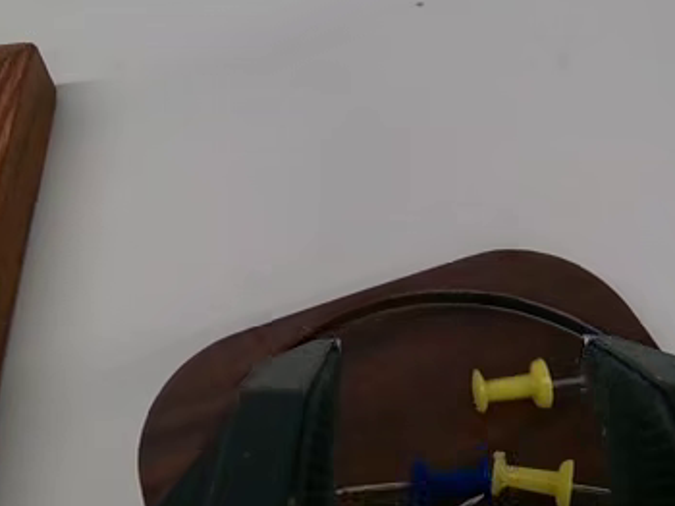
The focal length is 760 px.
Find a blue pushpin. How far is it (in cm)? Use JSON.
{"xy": [431, 487], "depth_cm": 12.8}
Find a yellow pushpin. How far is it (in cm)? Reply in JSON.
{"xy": [508, 477], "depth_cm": 12.7}
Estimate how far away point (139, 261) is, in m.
0.161
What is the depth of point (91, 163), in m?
0.179
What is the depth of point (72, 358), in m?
0.147
